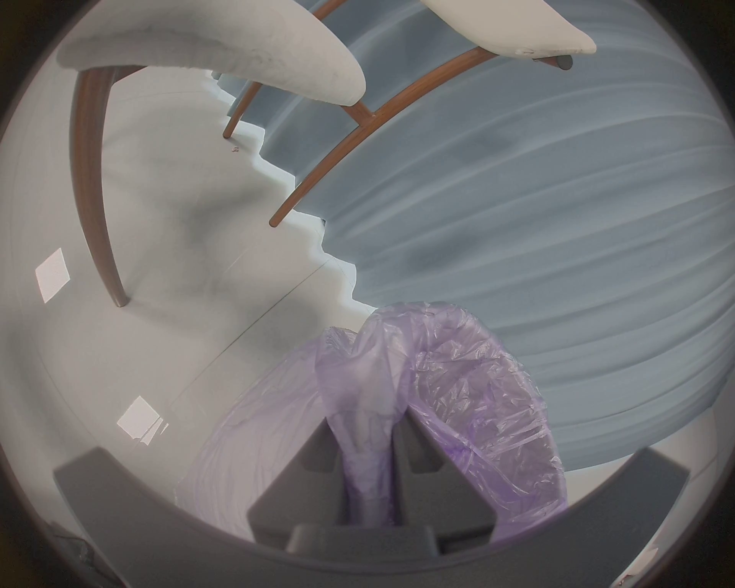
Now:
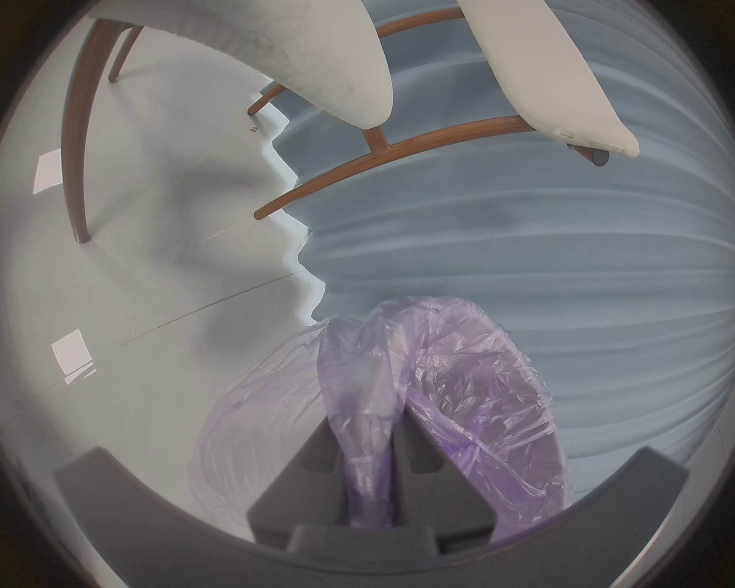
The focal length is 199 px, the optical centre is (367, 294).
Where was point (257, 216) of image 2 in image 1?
[273, 224]
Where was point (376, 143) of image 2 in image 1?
[360, 115]
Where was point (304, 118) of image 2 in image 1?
[279, 122]
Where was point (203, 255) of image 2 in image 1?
[239, 275]
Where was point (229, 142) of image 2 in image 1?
[220, 169]
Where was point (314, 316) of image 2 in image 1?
[355, 297]
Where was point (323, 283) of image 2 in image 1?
[352, 264]
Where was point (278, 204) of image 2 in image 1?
[287, 206]
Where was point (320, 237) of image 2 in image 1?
[336, 222]
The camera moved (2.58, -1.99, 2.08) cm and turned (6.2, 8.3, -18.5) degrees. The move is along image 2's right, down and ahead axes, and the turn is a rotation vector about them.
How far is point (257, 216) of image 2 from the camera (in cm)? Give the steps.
In image 1: (273, 224)
Lens distortion: too large to triangulate
Estimated depth ≈ 47.0 cm
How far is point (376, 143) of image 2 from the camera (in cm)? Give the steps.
In image 1: (360, 115)
Lens distortion: too large to triangulate
Estimated depth ≈ 27.0 cm
